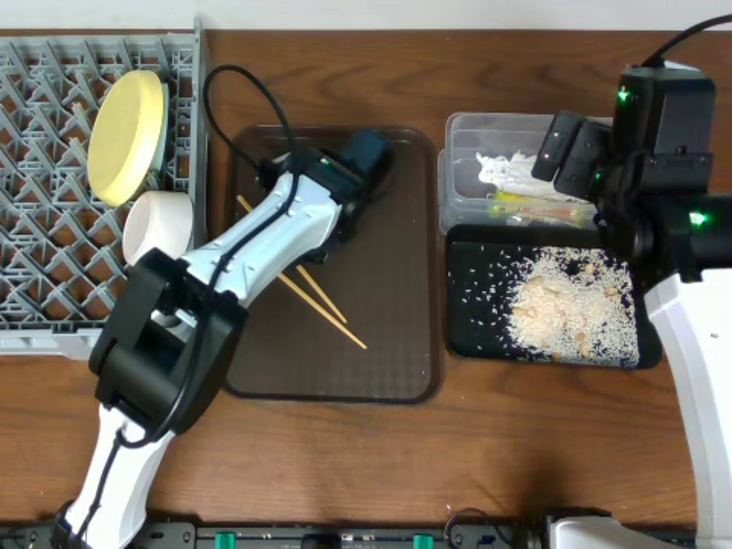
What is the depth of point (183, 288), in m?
0.533
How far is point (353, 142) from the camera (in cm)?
72.8
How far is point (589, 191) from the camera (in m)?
0.635
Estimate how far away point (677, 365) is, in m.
0.462
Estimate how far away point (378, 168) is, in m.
0.745
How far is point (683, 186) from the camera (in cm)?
50.2
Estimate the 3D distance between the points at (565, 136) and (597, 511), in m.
0.372
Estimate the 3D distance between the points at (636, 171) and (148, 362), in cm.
39.3
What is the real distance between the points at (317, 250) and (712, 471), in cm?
48.7
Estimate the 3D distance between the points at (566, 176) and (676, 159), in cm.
14.4
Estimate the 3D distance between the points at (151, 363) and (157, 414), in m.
0.038
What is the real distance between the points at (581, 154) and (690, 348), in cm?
23.7
